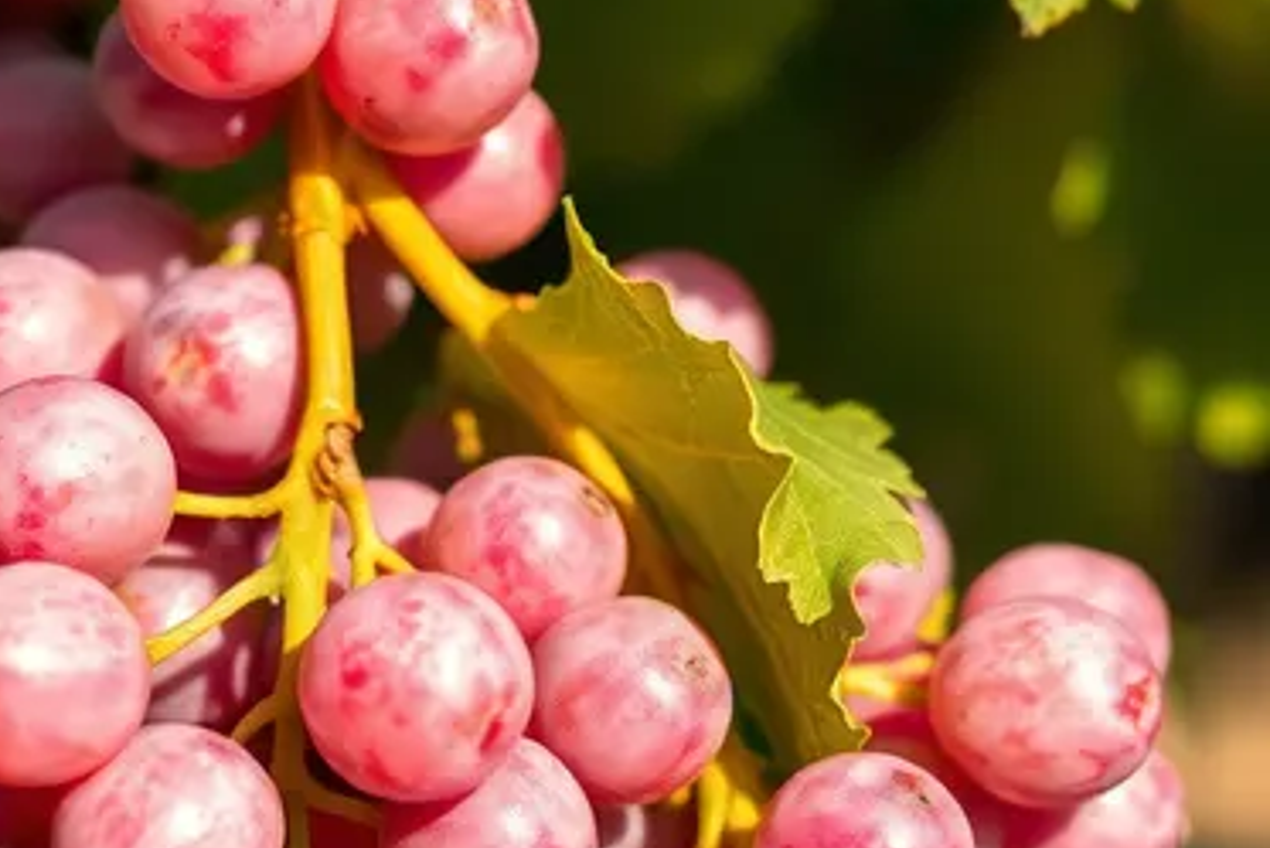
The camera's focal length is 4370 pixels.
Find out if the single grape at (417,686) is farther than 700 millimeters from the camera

No

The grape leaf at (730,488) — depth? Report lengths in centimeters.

Around 39.8 centimeters

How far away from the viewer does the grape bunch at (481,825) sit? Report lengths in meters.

Around 0.387 meters

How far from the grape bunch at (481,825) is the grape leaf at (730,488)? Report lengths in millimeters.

Around 39 millimeters

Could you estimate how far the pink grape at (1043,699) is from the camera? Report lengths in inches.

Around 15.8 inches

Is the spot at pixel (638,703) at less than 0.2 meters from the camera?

No

